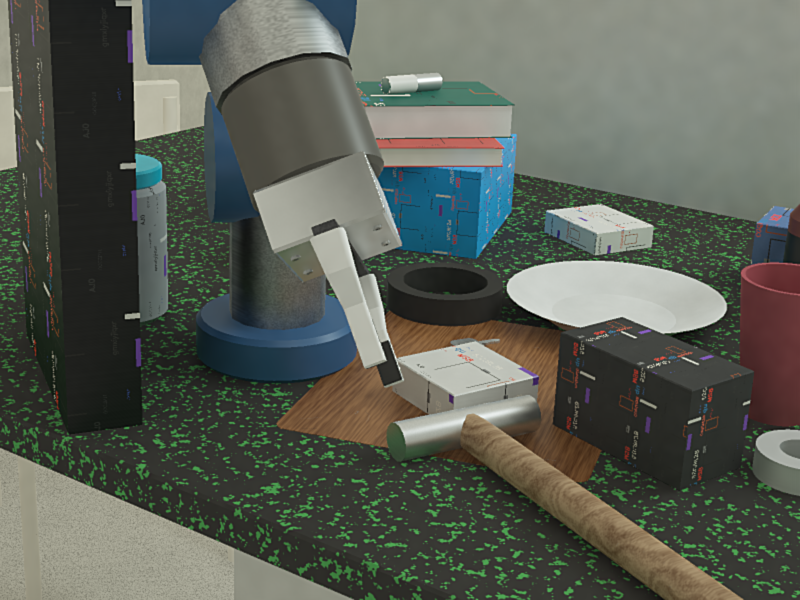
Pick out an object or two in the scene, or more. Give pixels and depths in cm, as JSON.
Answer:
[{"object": "battery", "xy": [411, 83], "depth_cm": 136.8}, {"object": "hammer", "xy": [552, 490], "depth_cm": 82.1}]

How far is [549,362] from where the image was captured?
1075mm

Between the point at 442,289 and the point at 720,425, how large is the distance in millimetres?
399

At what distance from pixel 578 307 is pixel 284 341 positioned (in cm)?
31.2

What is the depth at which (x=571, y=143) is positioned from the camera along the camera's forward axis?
5.278 feet

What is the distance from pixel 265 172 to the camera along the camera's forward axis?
0.664 m

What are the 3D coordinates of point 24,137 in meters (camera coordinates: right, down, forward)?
(-0.276, -0.120, 0.980)

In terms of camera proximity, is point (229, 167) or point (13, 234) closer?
point (229, 167)

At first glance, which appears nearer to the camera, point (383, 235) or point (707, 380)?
point (383, 235)

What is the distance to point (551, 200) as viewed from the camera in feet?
5.082

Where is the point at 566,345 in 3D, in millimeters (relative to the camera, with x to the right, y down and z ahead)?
(117, 32, 935)

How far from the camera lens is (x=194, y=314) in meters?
1.146

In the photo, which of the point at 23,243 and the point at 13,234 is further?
the point at 13,234

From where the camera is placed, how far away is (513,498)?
0.855 meters

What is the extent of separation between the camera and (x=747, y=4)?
1442 mm

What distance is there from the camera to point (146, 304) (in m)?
1.106

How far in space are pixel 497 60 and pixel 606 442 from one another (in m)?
0.820

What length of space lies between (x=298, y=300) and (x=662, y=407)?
298 millimetres
